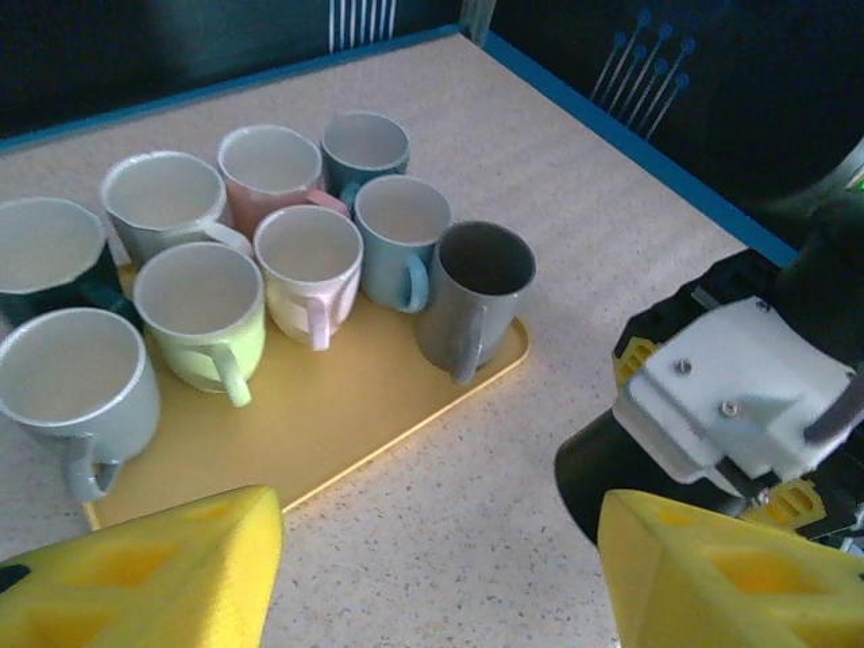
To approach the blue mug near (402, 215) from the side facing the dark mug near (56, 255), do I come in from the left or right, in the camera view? left
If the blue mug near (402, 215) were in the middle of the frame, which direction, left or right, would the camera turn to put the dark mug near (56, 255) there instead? left
